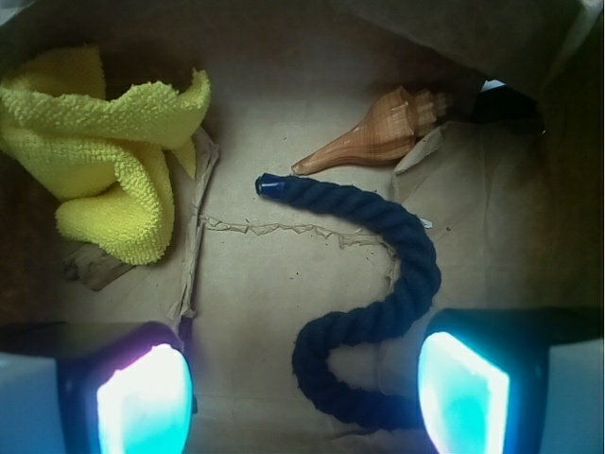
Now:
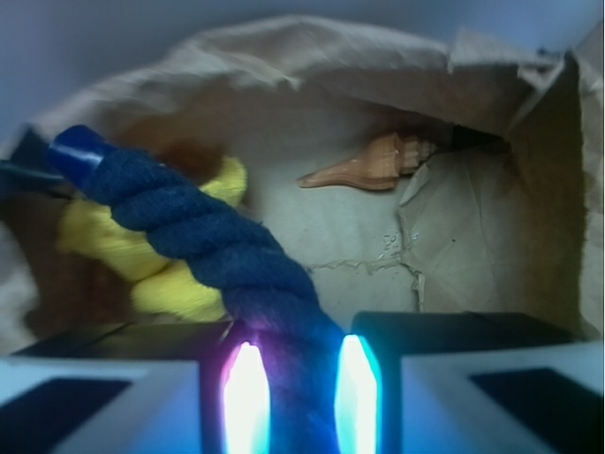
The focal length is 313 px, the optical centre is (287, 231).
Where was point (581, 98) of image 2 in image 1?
out of view
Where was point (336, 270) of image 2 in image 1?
[302, 236]
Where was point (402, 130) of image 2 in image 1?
[415, 84]
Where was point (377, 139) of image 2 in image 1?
[383, 89]
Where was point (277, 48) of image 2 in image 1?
out of view
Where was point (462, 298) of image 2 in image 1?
[443, 298]
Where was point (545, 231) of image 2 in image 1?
[561, 236]
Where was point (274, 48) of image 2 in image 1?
out of view
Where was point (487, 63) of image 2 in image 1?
out of view
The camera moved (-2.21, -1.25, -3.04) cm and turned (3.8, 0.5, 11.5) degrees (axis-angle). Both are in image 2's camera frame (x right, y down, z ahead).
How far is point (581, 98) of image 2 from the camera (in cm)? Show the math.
Same point in image 1: out of view, so can't triangulate
Depth ≈ 8.5 cm
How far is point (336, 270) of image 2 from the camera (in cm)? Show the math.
Same point in image 1: (302, 236)
Lens distortion: small
Corrected for the turn = (302, 236) rotated by (-3.8, -0.5, -11.5) degrees = (302, 254)
Shift in x = 302 − 336 = -34 px
Pixels from centre = 302 − 287 = 15 px
Depth = (focal length × move right − pixels from centre × move ahead) / shift = (313 × (-2.21) − 15 × (-3.04)) / (-34) = (-691.73 − (-45.6)) / (-34) = -646.13 / (-34) = 19.0 cm
